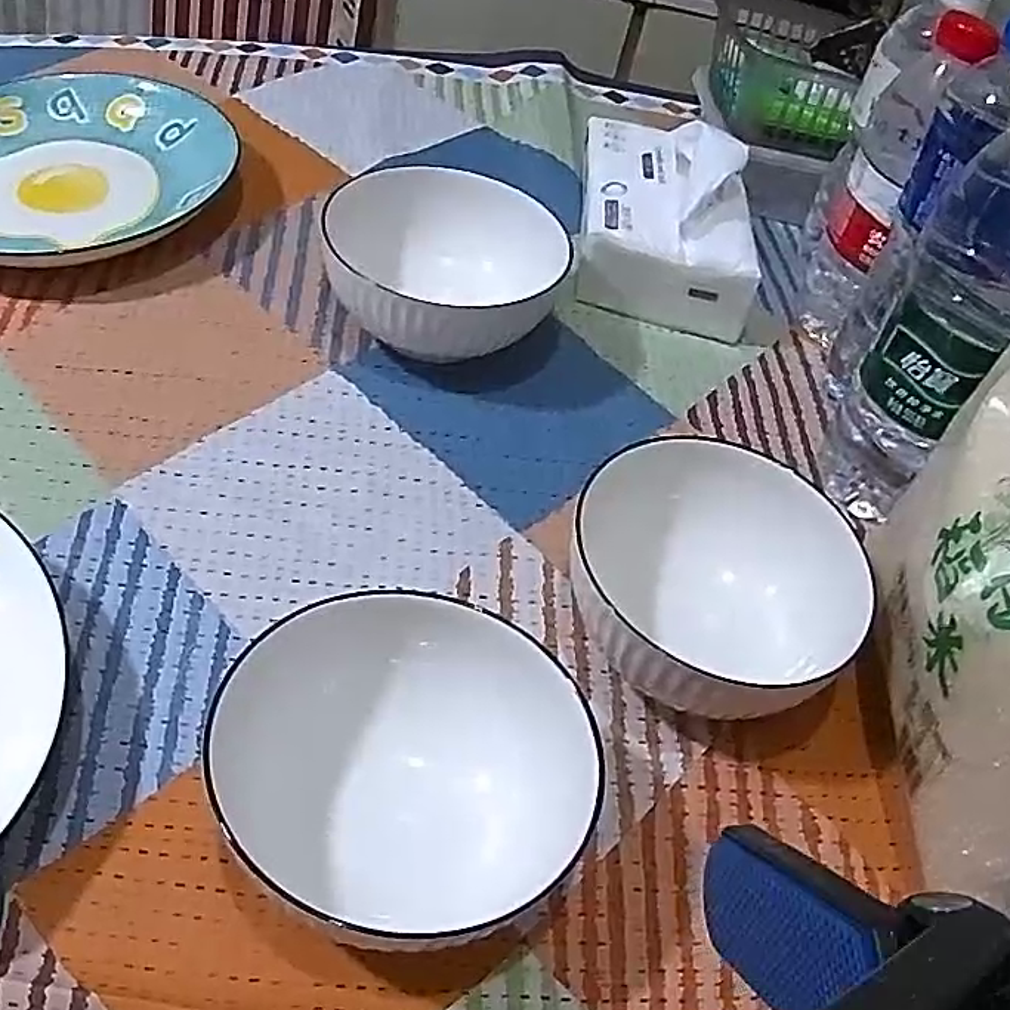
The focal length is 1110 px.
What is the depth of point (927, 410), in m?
0.422
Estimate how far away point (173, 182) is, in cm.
57.8
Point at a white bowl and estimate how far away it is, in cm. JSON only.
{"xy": [404, 769], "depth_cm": 37.0}
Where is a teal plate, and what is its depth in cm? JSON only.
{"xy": [58, 169], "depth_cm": 58.4}
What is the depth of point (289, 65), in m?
0.699
